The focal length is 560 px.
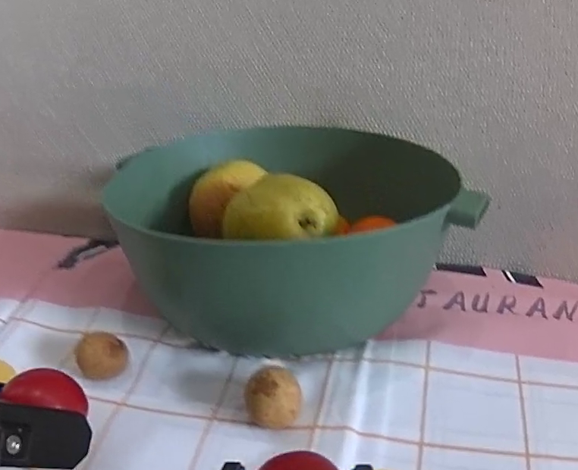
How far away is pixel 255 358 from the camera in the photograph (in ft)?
0.93

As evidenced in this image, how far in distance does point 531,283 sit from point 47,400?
0.30 meters

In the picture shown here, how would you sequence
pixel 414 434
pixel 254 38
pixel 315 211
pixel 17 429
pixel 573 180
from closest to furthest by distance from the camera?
pixel 17 429, pixel 414 434, pixel 315 211, pixel 573 180, pixel 254 38

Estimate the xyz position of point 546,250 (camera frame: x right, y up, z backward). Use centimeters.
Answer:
(18.1, -0.6, -37.3)

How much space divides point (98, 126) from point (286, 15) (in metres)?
0.17

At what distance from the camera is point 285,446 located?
0.23 m

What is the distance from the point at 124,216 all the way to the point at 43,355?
0.298 feet

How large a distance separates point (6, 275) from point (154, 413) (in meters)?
0.20

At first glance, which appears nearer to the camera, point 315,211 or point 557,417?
point 557,417

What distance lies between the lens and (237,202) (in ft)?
0.99

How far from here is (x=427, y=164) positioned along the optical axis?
341 mm

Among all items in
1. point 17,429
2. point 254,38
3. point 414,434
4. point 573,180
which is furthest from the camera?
point 254,38

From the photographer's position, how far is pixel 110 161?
43.5cm

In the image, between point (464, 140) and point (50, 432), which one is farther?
point (464, 140)

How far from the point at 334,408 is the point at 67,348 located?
15.6 cm

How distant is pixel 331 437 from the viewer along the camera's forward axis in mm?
232

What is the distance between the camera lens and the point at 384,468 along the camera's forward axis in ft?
0.72

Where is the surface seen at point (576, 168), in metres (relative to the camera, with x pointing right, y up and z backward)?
(0.195, 0.052, -0.355)

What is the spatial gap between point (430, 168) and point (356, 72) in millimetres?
93

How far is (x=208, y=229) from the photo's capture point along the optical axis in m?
0.35

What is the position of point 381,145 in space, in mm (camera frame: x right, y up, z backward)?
(60, 61, -372)

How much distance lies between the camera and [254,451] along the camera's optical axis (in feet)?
0.75
